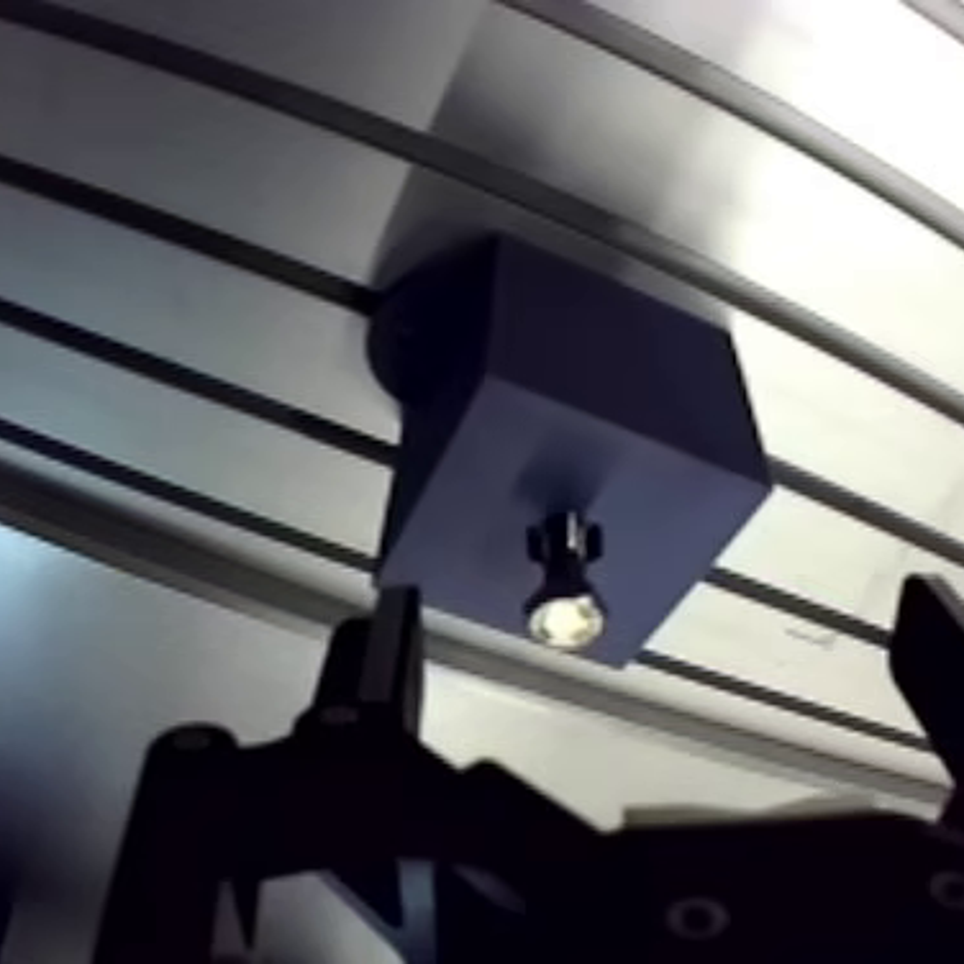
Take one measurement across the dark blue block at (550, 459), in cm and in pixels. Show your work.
Real size ~ 9.7 cm
Edge pixels: (486, 622), (620, 286)
Size in the image = sqrt((620 - 486)**2 + (622 - 286)**2) = 362 px
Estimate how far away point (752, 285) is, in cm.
27.5
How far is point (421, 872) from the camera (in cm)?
10.2
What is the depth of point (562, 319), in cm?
23.9
